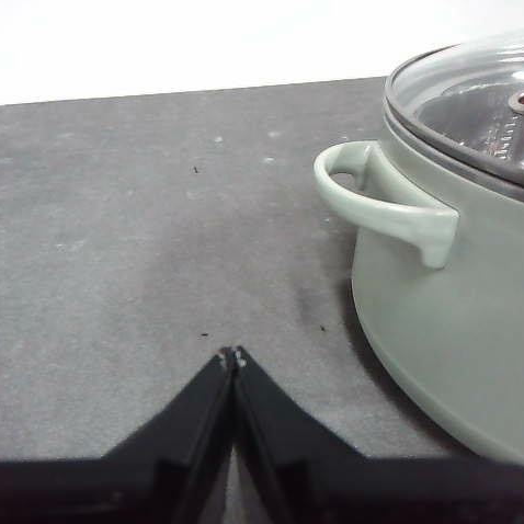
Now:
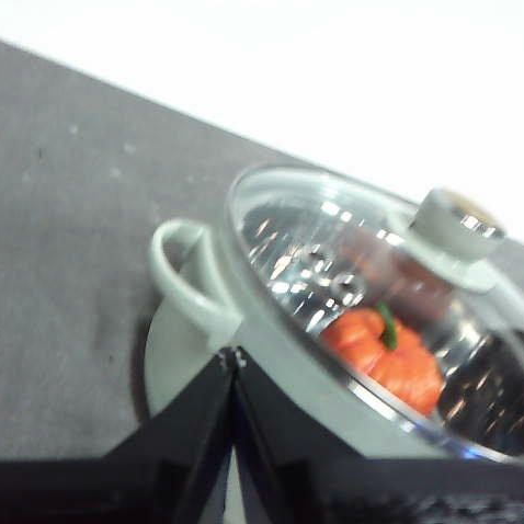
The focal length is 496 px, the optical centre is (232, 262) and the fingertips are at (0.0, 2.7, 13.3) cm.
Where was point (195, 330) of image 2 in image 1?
[402, 248]
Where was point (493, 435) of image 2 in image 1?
out of view
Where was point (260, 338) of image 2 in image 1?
[496, 224]
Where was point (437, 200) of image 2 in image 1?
out of view
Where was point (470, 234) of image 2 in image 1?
out of view
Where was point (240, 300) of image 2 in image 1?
[448, 192]
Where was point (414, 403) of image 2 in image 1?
out of view
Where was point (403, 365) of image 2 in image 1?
out of view
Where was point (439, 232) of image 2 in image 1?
out of view
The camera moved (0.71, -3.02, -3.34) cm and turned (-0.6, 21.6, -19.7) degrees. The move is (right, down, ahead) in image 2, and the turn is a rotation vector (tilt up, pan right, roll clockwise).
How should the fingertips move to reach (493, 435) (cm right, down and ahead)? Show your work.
In image 1: out of view, so can't triangulate
Depth ≈ 31.0 cm
Right of the camera ≈ 16.2 cm
Down from the camera ≈ 10.7 cm
From the fingertips = (right, down, depth) - fingertips = (16.2, 10.7, 31.0) - (0.0, 2.7, 13.3) = (16.2, 8.0, 17.7) cm
Between the fingers? no
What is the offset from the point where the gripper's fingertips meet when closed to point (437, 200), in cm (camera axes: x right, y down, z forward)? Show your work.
In image 1: out of view, so can't triangulate
Depth ≈ 26.8 cm
Right of the camera = (x - centre x) × depth / focal length = (437 - 232) × 26.8 / 496 = 11.1 cm
Down from the camera = (y - centre y) × depth / focal length = (200 - 262) × 26.8 / 496 = -3.4 cm
From the fingertips = (right, down, depth) - fingertips = (11.1, -3.4, 26.8) - (0.0, 2.7, 13.3) = (11.1, -6.1, 13.5) cm
Between the fingers? no
